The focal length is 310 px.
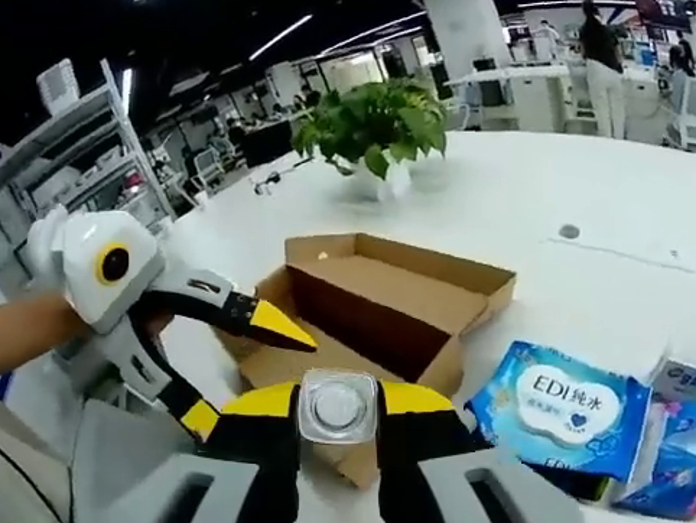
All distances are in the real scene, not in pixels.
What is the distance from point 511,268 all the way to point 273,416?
428 mm

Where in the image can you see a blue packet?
(683, 451)

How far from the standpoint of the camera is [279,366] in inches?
16.00

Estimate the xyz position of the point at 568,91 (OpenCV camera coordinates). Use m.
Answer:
(2.261, -1.683, 2.119)

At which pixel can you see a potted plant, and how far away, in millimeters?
[373,126], 609 millimeters

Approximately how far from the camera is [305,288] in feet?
1.457

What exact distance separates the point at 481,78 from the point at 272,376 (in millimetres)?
3492

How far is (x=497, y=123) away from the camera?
344.7 cm

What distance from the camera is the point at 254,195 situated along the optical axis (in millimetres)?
1228

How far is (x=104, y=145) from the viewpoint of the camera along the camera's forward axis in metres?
2.901

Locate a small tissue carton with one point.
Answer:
[689, 379]

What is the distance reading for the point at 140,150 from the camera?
1.612 metres

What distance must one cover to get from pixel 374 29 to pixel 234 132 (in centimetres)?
358.1

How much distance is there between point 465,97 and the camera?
12.594ft

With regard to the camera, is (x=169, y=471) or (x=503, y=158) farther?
(x=503, y=158)

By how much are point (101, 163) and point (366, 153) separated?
3.305 metres

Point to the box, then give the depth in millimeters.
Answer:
(380, 292), 365 millimeters

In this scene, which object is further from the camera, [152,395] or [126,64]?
[126,64]

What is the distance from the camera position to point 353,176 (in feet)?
3.216

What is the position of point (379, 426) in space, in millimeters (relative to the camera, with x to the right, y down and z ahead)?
(10, 52, 85)
